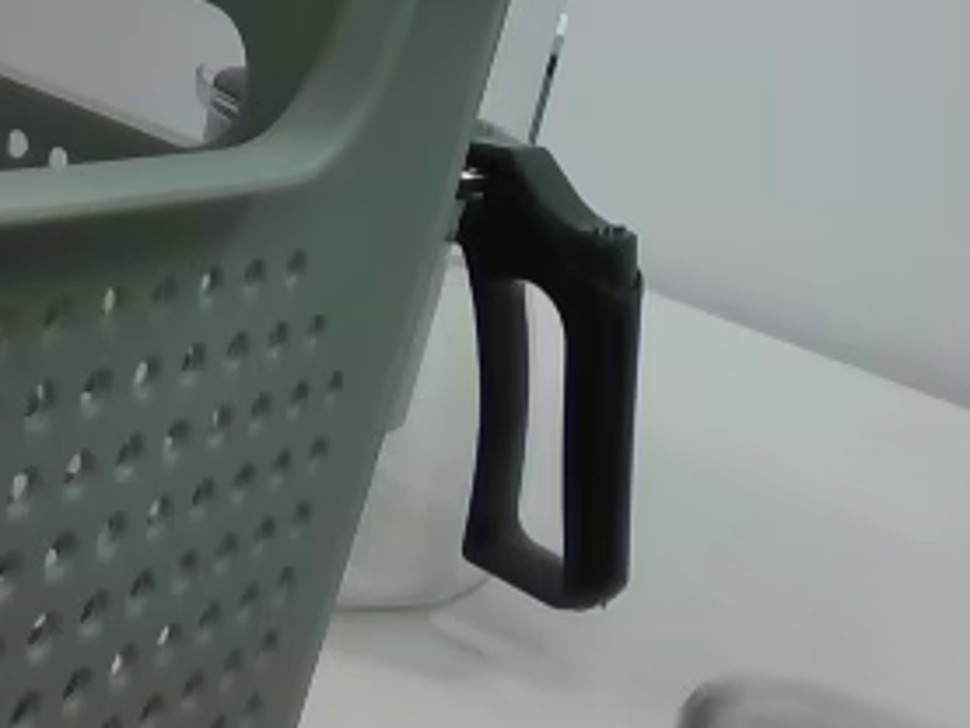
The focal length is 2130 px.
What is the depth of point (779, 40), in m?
0.874
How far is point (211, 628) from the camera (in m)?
0.290
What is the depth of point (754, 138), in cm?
88.3
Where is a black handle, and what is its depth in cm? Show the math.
Pixel: (527, 225)
Opposite edges: (551, 155), (551, 603)
Size in pixels = 603 − 155 = 448 px
Physical size ≈ 10.5 cm
Depth = focal length × physical size / size in pixels = 2130 × 10.5 / 448 = 49.9 cm
